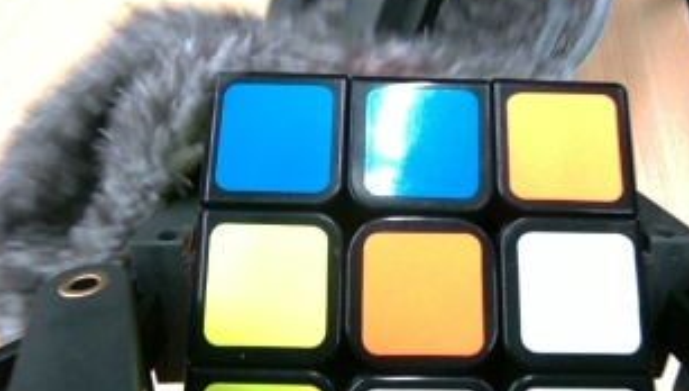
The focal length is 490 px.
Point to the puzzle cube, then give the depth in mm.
(x=423, y=291), 70 mm
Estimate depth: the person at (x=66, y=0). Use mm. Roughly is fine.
No person visible
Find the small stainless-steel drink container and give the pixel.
No small stainless-steel drink container in this image
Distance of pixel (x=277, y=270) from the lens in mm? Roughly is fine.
73 mm
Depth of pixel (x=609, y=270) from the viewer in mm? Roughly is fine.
69 mm
